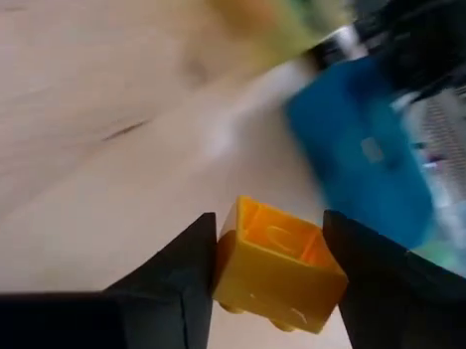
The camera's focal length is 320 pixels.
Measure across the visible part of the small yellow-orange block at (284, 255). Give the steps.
True size ≈ 3.0 cm
Opposite edges: (260, 316), (299, 219)
Size in the image = √((299 - 260)² + (316 - 219)²) = 105 px
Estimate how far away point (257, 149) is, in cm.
28.7
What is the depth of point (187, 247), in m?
0.079
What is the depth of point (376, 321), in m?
0.070
